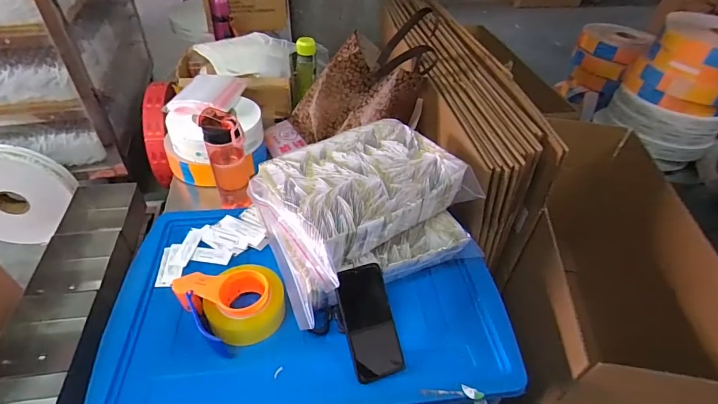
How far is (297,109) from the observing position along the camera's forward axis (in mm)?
1011

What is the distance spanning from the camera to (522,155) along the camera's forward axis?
748mm

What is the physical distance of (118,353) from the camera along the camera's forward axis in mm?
596

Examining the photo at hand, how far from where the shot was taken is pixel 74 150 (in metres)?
1.27

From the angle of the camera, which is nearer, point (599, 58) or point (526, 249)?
point (526, 249)

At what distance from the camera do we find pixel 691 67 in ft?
5.86

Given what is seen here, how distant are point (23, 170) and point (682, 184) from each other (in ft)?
9.37

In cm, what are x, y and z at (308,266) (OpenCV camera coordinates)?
(-7.4, 9.5, 57.9)

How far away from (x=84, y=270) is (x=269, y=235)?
43.9 cm

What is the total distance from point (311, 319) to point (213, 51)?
2.788 ft

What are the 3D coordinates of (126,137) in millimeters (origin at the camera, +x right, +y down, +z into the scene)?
(-841, -234, 1432)

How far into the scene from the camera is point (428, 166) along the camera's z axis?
0.68 metres

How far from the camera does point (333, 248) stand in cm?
55.4

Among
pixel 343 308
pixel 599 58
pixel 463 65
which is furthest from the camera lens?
pixel 599 58

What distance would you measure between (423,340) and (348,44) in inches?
27.28

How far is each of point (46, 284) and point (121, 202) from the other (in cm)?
26.4

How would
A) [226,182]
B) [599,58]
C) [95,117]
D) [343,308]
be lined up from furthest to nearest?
[599,58] > [95,117] > [226,182] > [343,308]

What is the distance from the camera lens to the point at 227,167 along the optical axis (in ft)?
2.71

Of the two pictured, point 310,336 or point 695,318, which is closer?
point 310,336

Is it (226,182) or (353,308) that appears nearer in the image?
(353,308)

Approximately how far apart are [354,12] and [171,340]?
156.3cm

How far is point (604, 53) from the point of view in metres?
2.41

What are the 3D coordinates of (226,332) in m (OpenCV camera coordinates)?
(-0.213, 0.210, 0.638)
